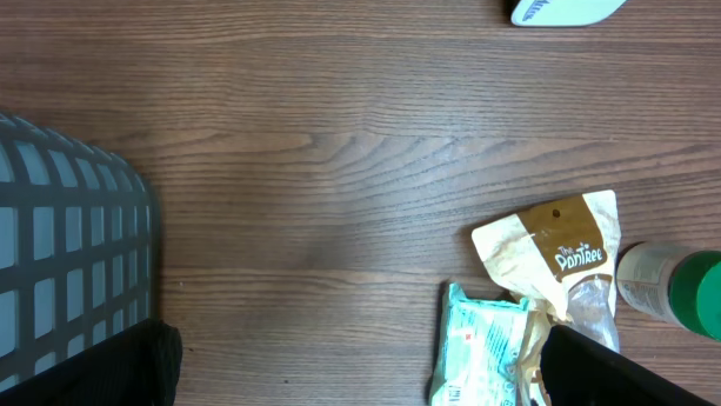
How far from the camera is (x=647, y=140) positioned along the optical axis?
0.358m

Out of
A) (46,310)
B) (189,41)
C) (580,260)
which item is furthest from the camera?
(189,41)

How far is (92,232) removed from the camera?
0.217 meters

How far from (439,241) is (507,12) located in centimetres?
22.0

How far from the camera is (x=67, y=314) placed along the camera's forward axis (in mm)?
194

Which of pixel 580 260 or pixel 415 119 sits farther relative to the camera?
pixel 415 119

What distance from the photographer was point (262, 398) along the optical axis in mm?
347

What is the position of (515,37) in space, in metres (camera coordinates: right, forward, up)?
(0.142, 0.352, 0.152)

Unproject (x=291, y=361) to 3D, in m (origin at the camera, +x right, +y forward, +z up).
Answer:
(-0.064, 0.347, -0.146)

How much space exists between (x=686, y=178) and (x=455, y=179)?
22.1 cm

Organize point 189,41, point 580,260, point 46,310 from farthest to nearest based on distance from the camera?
1. point 189,41
2. point 580,260
3. point 46,310

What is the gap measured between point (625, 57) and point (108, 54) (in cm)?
47.1

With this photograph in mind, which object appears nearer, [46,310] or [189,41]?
[46,310]

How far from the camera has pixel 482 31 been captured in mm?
350

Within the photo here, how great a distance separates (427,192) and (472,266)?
80 millimetres

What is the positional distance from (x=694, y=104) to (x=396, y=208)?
29.8 cm

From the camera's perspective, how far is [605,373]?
0.237ft

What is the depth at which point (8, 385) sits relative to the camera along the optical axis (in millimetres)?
157

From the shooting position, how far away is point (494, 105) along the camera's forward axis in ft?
1.153

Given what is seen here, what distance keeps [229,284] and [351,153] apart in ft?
0.529

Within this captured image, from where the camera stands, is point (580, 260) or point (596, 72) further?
point (596, 72)

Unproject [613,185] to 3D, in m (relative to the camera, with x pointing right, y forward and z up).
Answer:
(0.237, 0.357, 0.016)

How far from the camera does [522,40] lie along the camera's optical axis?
0.352m
